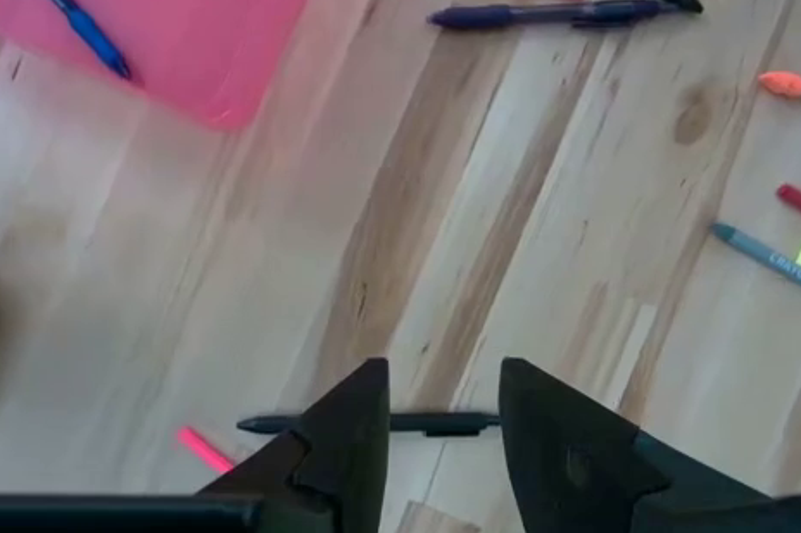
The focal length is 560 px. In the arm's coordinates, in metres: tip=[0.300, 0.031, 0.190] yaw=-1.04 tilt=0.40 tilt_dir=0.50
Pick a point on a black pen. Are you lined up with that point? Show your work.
Black pen: pixel (441, 425)
Where the gripper would land: (417, 342)
Offset right in the image: about 0.013 m
Offset up in the image: about -0.046 m
Image right, in the arm's axes = (cos(yaw), sin(yaw)) = (cos(-1.04), sin(-1.04)) = (0.506, -0.862)
Image up, in the arm's axes = (-sin(yaw), cos(yaw)) = (0.862, 0.506)
Move = offset right * image right + offset up * image up = 0.013 * (0.506, -0.862) + (-0.046) * (0.862, 0.506) = (-0.033, -0.034) m
Goal = tip + move = (0.300, 0.031) + (-0.033, -0.034) = (0.267, -0.003) m
Length of the move = sqrt((-0.033)^2 + (-0.034)^2) = 0.047 m
Lined up (within 0.02 m)? 0.047 >= 0.02, so no
